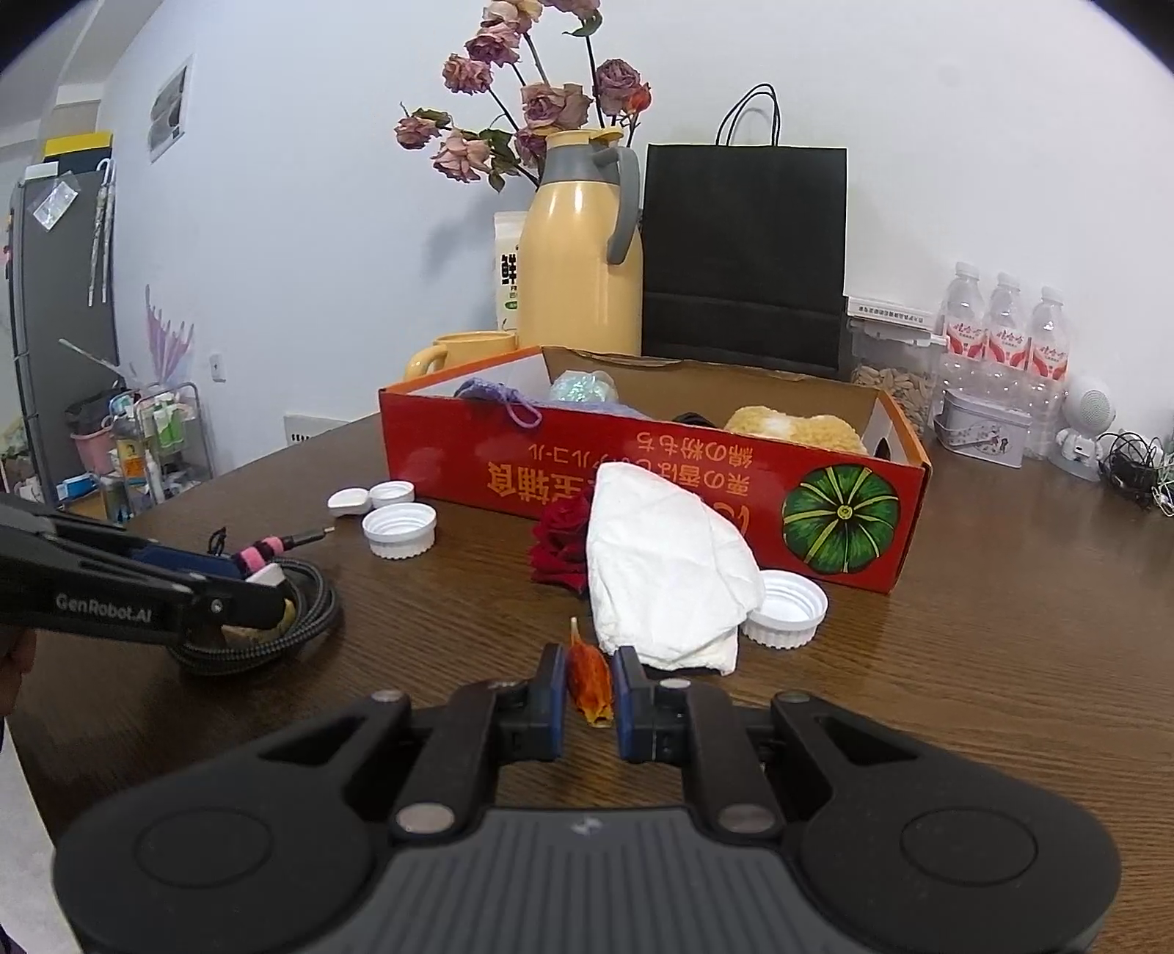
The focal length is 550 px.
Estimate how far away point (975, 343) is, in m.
0.520
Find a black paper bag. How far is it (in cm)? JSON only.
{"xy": [743, 227], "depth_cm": 55.3}
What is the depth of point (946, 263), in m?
0.534
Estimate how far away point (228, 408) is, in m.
1.360
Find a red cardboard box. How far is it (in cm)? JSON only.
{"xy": [813, 511], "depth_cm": 25.2}
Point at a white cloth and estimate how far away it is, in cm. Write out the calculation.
Pixel: (674, 577)
Opposite edges: (587, 556), (762, 585)
Size in pixels = √((762 - 587)² + (585 - 556)²) = 177 px
Actual size ≈ 7.5 cm
Distance from the camera = focal length · actual size / size in pixels = 550 · 7.5 / 177 = 23.3 cm
